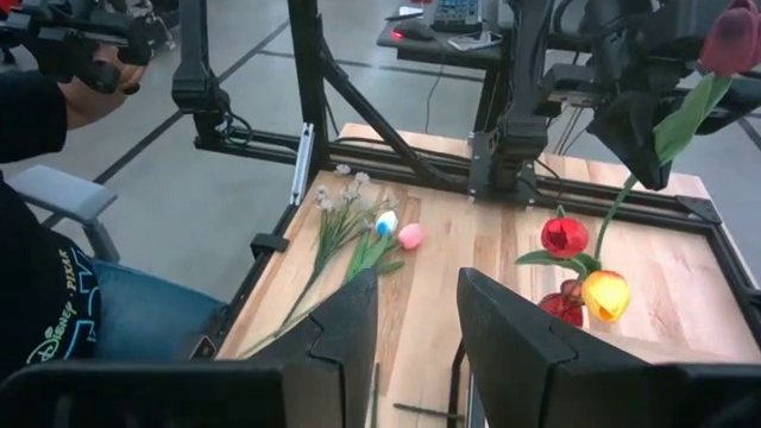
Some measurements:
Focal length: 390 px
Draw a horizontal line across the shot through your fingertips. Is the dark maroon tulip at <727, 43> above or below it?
Above
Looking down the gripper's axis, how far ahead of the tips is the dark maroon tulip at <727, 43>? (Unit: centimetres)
18.2 cm
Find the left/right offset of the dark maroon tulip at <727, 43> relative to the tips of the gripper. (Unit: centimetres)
21.7 cm right
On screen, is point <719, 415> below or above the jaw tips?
Below
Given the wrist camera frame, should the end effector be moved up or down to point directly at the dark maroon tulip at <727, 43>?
Up
